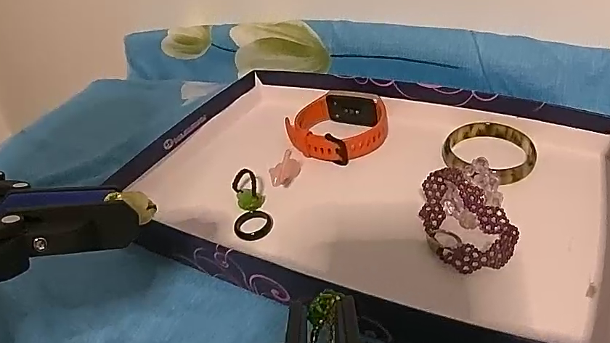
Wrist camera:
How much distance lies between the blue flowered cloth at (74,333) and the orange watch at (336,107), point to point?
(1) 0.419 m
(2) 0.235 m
2
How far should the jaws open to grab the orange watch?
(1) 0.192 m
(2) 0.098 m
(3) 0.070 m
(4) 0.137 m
3
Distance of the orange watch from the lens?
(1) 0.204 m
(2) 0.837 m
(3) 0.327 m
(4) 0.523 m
3
